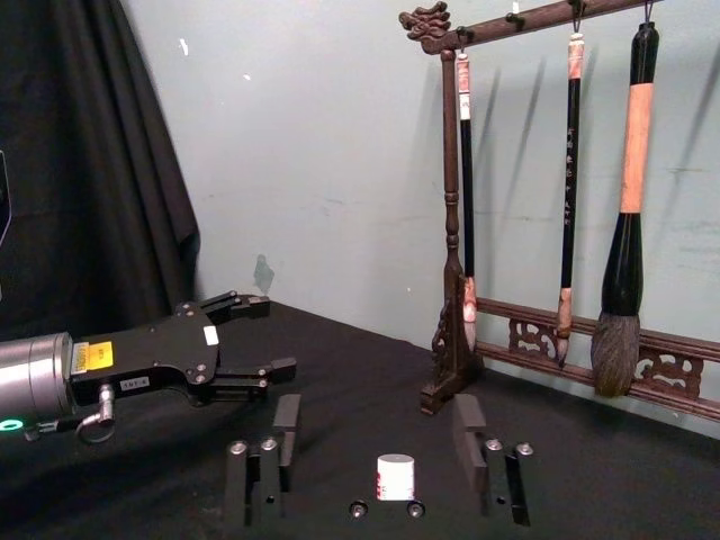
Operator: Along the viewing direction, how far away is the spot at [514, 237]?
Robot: 43.8cm.
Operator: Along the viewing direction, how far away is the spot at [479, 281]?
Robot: 47.8cm.
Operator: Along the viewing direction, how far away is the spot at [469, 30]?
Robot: 34.1cm.
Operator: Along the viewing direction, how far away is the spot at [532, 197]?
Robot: 41.4cm.
